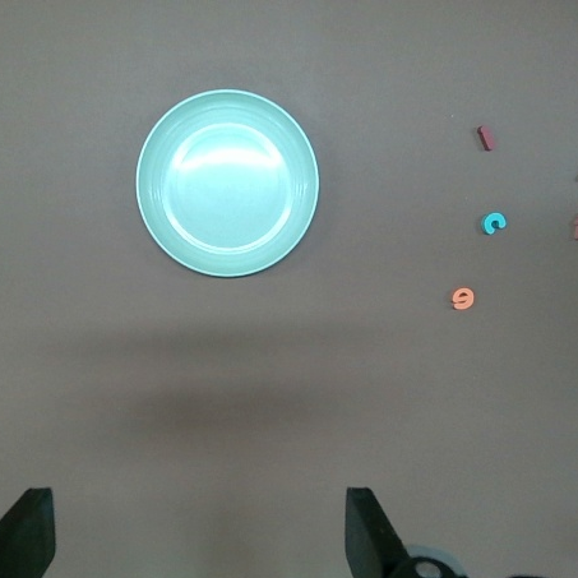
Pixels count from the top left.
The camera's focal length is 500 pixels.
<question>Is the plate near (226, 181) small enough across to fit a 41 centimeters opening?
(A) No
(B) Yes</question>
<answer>B</answer>
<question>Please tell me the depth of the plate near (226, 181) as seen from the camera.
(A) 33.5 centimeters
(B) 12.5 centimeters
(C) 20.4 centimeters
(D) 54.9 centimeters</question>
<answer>D</answer>
